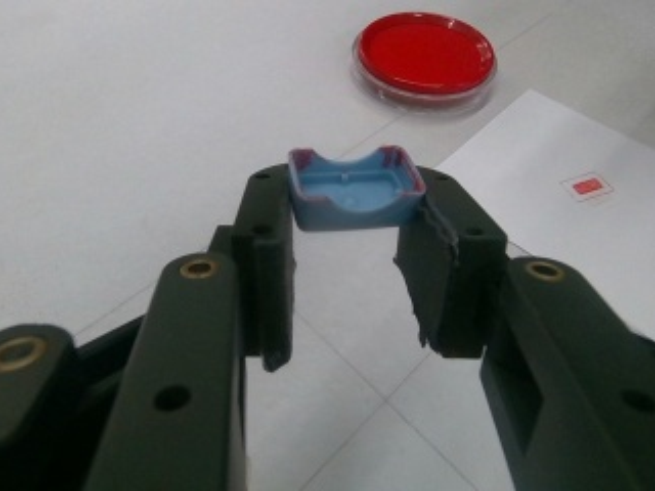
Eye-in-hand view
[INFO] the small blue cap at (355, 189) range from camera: 8.4 centimetres
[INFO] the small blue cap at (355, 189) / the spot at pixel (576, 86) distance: 23.6 centimetres
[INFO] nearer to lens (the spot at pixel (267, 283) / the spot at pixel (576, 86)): the spot at pixel (267, 283)
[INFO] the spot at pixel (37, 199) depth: 19.2 centimetres
